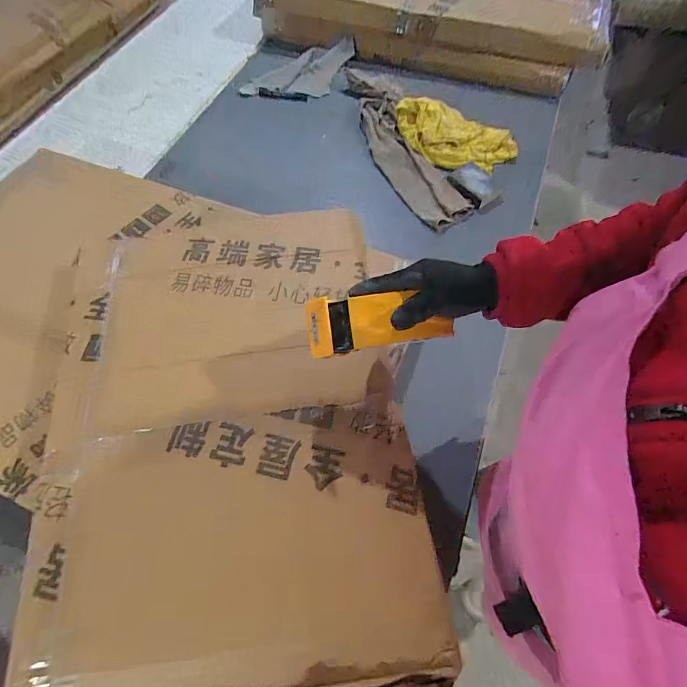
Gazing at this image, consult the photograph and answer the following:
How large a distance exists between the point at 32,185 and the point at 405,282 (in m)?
0.75

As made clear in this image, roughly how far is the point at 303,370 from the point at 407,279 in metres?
0.19

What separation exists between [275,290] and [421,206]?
16.47 inches

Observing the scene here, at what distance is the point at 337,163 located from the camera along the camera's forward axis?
3.197 feet

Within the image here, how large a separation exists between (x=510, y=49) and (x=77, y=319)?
1234 mm

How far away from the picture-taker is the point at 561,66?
1067 mm

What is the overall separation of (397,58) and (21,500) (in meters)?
1.31

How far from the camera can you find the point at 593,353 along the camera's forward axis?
277 millimetres

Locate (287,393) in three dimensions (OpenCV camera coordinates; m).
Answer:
(-0.073, 0.064, 0.529)

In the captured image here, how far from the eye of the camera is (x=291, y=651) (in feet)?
1.40

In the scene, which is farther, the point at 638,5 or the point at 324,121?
the point at 638,5

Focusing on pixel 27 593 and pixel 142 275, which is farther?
pixel 142 275

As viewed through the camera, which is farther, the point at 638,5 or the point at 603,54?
the point at 638,5

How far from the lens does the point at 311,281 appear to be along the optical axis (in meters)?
0.62

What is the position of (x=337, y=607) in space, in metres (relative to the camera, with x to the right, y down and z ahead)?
(-0.007, 0.305, 0.470)

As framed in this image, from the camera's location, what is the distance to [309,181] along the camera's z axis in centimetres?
99.4

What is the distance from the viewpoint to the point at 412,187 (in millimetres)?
886

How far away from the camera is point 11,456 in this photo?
22.49 inches

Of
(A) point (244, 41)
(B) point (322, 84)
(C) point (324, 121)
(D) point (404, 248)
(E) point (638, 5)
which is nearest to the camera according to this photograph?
(D) point (404, 248)

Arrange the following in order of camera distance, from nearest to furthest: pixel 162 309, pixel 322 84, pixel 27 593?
pixel 27 593, pixel 162 309, pixel 322 84

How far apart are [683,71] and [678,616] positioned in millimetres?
2679

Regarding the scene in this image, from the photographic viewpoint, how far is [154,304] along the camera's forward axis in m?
0.60

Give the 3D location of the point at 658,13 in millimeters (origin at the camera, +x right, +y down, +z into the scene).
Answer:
(1458, -1527, 1885)
